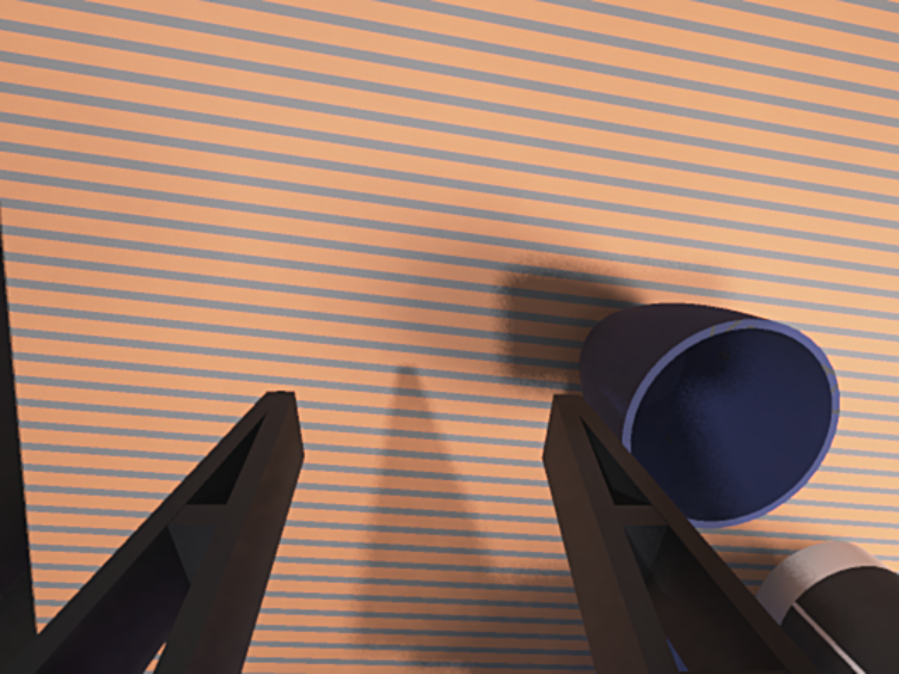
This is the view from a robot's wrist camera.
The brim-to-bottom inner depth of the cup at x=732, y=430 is 5.5 centimeters.
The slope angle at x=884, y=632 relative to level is 90°.
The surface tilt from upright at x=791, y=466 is 1°.
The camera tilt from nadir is 16°.
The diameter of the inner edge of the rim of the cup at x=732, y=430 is 5.3 centimeters.
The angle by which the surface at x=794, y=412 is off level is 87°.
